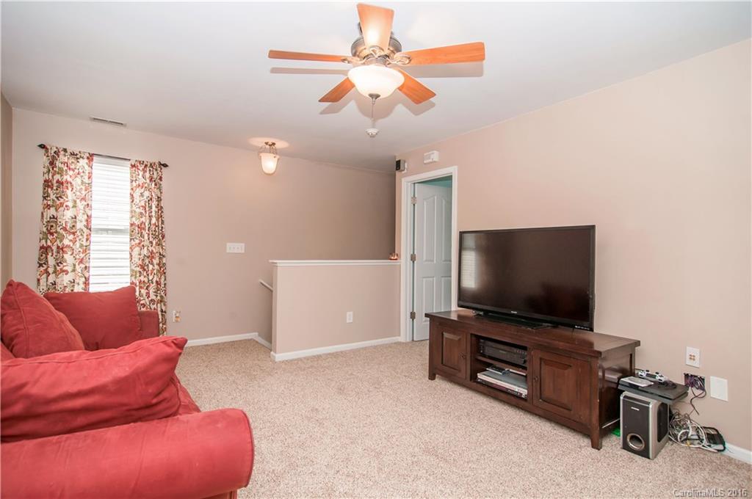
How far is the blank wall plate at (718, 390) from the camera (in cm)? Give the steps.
Opposite edges: (718, 377), (718, 400)
Physical size ≈ 13.6 cm
Size in pixels = 400 − 377 = 23 px
Focal length ≈ 350 px
Depth = focal length × physical size ÷ size in pixels = 350 × 13.6 ÷ 23 = 207.0 cm
